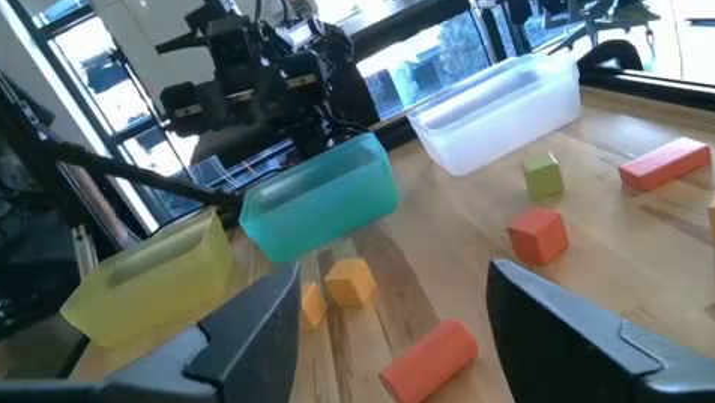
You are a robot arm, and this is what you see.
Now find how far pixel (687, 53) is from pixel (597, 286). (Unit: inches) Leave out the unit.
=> 123.5
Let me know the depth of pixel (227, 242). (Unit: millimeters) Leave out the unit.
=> 650
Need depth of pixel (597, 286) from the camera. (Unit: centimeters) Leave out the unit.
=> 33.5
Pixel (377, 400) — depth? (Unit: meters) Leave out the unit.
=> 0.331
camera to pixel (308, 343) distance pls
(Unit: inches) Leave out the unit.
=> 16.5
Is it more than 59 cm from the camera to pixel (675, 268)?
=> No
